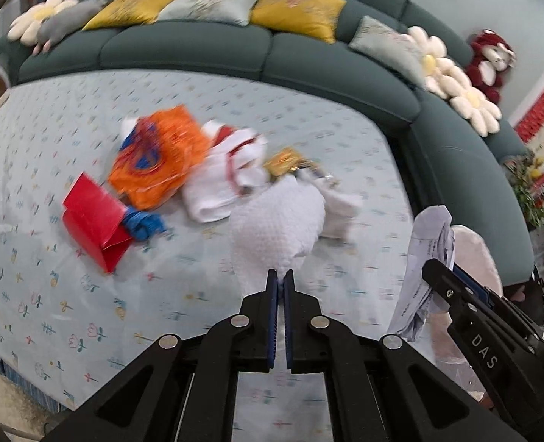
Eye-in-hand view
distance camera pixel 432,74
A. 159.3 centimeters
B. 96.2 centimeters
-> B
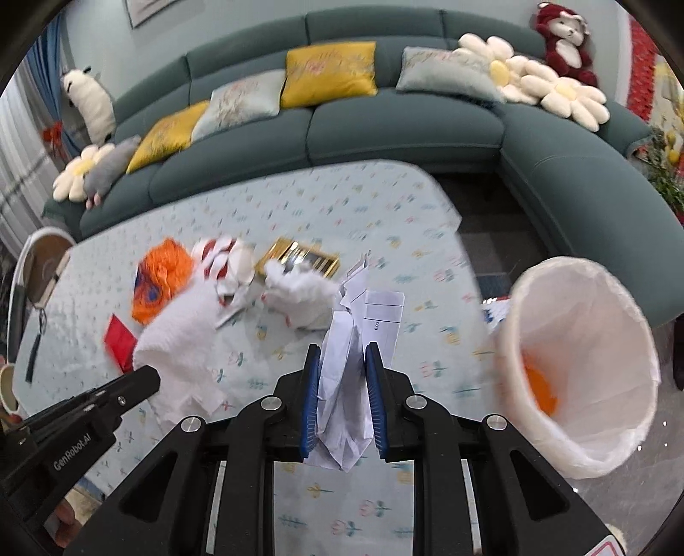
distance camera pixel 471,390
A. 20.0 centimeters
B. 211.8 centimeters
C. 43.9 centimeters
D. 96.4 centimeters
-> A
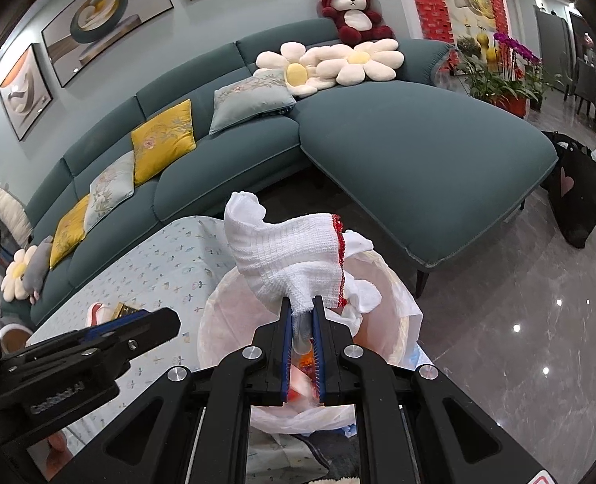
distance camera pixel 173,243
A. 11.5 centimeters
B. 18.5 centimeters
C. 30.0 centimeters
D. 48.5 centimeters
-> D
